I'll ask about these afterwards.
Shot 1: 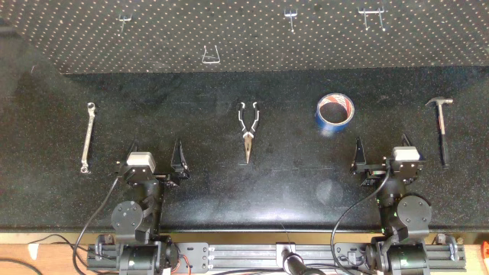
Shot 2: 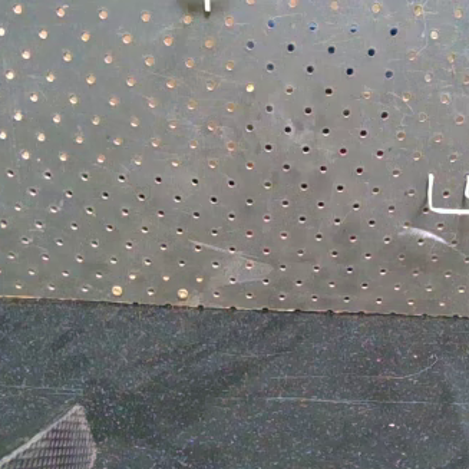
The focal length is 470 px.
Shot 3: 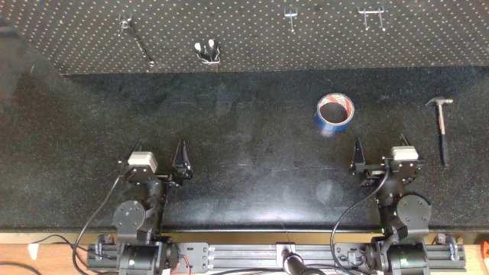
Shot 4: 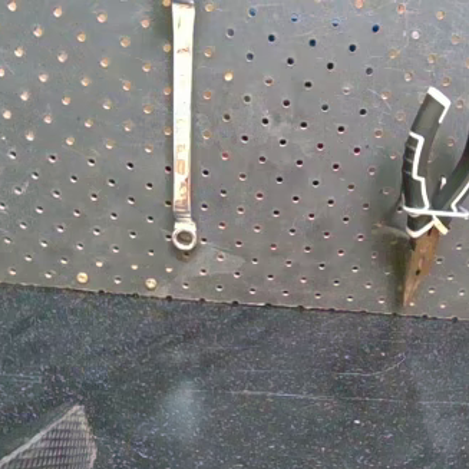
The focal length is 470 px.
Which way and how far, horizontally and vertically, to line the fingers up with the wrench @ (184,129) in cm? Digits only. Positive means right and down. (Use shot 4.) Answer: [-9.6, -1.3]
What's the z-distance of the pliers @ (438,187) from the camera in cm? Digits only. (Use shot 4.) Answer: 32.3
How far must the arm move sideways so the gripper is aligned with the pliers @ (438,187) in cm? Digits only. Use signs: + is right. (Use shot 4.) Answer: 7.7
